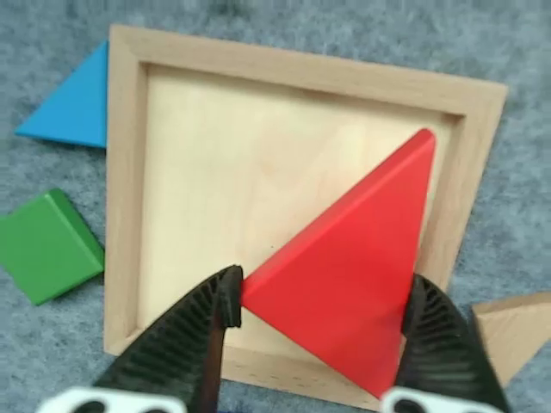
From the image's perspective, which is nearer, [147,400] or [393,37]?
[147,400]

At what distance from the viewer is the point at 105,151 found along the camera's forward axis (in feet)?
0.46

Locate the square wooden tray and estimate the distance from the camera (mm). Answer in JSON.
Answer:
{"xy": [293, 72], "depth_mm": 118}

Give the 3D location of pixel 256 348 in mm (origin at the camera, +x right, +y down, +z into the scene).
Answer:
(-11, 55, 152)

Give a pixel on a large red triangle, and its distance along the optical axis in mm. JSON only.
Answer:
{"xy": [352, 275], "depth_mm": 110}

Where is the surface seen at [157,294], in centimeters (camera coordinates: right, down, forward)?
(-5.0, 3.4, 15.2)

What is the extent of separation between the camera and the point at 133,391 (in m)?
0.07

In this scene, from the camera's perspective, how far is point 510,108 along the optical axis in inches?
4.83

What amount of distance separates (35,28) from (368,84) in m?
0.11

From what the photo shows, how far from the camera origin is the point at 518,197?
0.13m

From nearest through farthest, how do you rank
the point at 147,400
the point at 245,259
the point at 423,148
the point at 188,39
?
1. the point at 147,400
2. the point at 423,148
3. the point at 188,39
4. the point at 245,259

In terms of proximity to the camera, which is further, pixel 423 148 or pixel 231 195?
pixel 231 195

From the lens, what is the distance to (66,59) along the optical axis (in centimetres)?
13.3

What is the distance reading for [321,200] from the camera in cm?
13.3

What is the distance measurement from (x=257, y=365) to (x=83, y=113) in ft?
0.36

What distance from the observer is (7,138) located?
14.4 cm

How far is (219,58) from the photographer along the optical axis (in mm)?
120

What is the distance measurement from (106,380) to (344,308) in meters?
0.07

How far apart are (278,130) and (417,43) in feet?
0.17
